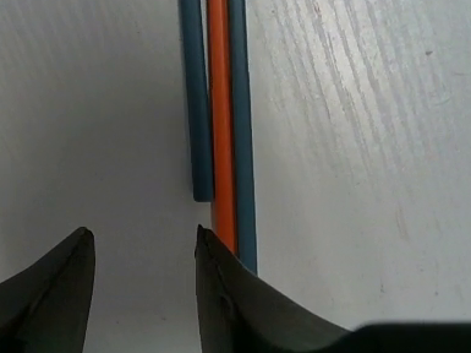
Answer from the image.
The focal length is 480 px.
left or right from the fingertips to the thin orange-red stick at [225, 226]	right
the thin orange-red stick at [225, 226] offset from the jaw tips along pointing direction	1.1 centimetres
